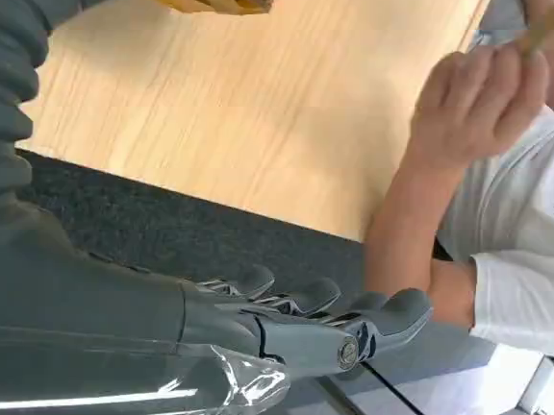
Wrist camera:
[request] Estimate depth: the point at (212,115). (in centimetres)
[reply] 35.8 centimetres.
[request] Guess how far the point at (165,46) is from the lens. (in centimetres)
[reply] 31.7 centimetres.
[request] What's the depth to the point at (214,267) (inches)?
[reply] 55.7 inches.
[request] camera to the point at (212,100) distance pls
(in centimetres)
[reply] 35.3 centimetres.
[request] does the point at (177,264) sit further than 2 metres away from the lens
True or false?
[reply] False.
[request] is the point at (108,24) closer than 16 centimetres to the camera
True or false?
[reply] False.
